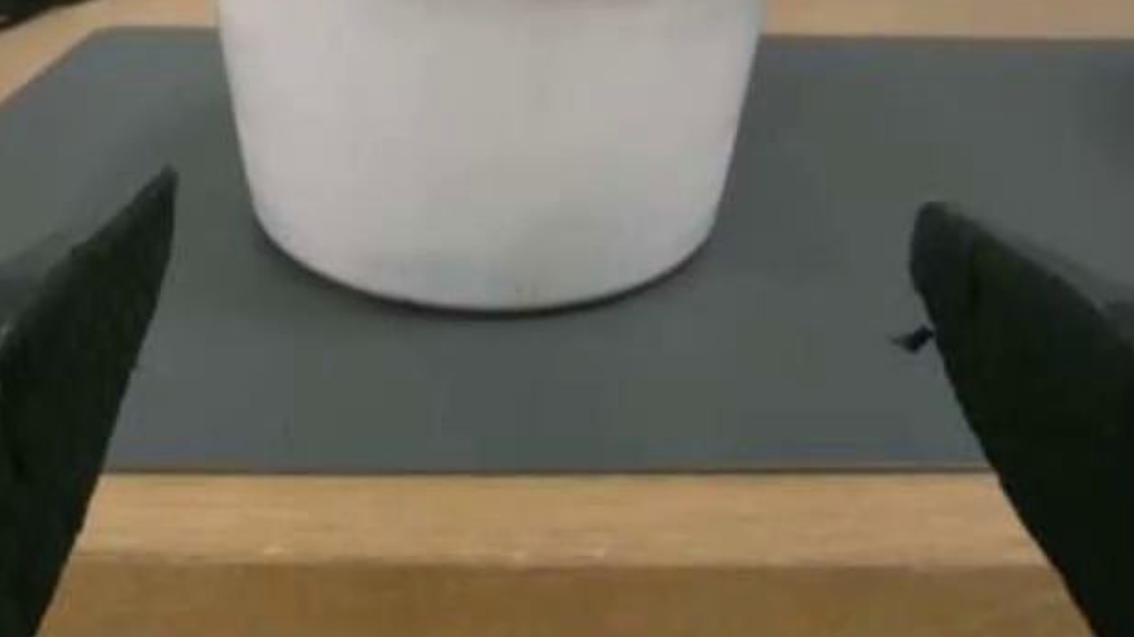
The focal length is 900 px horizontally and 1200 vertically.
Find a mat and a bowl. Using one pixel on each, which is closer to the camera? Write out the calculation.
Mat: pixel (878, 288), depth ≈ 31.7 cm
Bowl: pixel (492, 80), depth ≈ 27.6 cm
Comparison: 27.6 < 31.7
Answer: bowl
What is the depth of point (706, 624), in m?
0.23
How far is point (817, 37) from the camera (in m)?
0.60
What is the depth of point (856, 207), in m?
0.37
